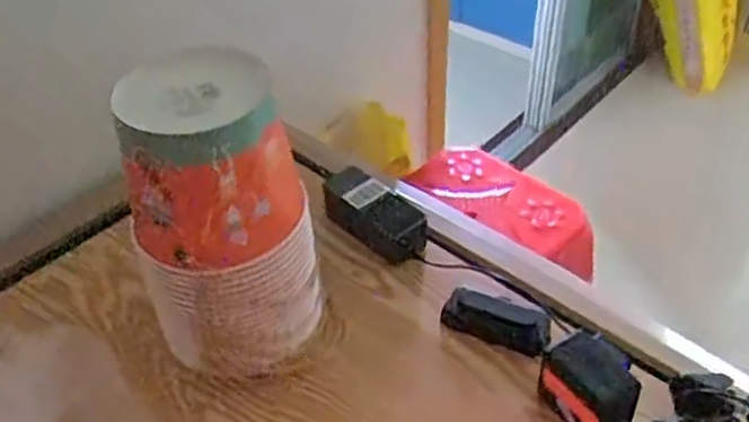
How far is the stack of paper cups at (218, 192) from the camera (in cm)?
68.2
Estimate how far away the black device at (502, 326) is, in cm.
76.0
